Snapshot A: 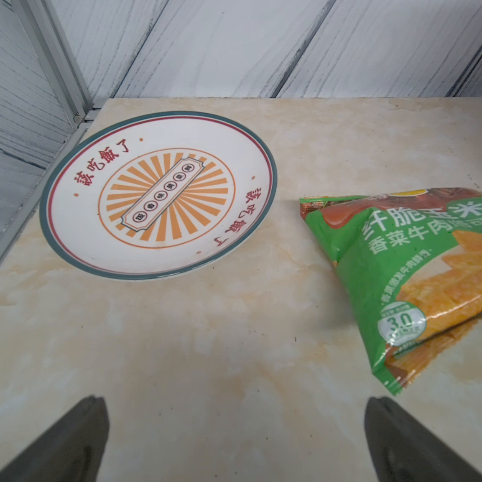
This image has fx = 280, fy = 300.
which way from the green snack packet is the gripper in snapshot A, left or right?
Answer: left
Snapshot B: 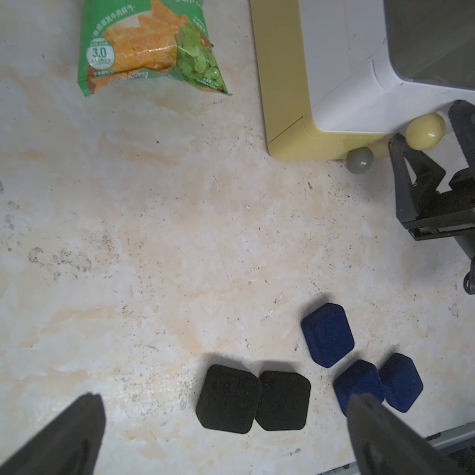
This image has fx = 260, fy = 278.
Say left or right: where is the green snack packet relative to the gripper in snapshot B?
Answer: left
